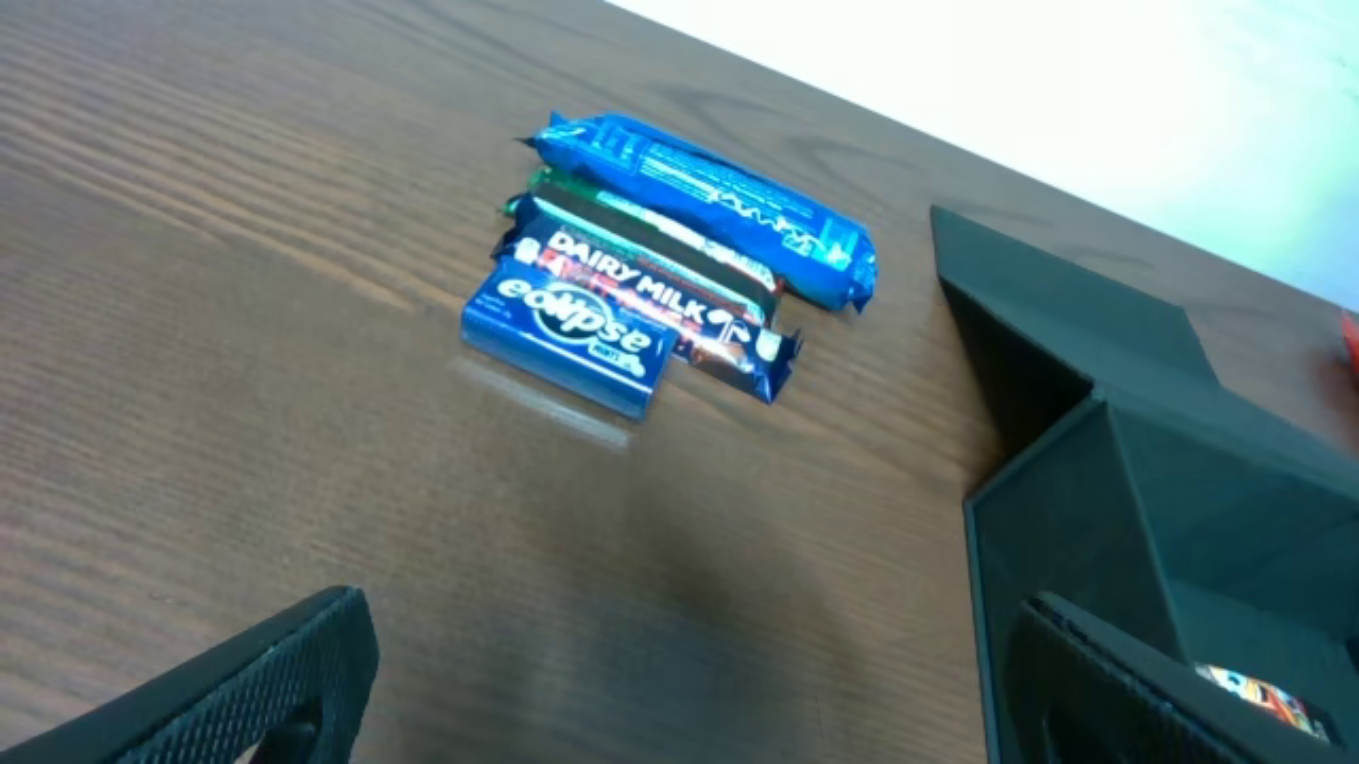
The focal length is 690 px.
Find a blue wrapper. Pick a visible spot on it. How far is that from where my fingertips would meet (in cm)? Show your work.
Where the fingertips would meet: at (677, 625), depth ≈ 9.5 cm
Blue wrapper: at (629, 158), depth ≈ 32.5 cm
Forward = object depth - fingertip depth = 32.5 - 9.5 = 23.0 cm
Right of the fingertips ≈ -2.5 cm
Down from the fingertips ≈ -13.9 cm
Total distance = sqrt(forward^2 + right^2 + down^2) = sqrt(23.0^2 + (-2.5)^2 + (-13.9)^2) = 27.0 cm
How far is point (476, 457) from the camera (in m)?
0.24
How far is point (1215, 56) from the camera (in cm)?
49.0
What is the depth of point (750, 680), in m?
0.23
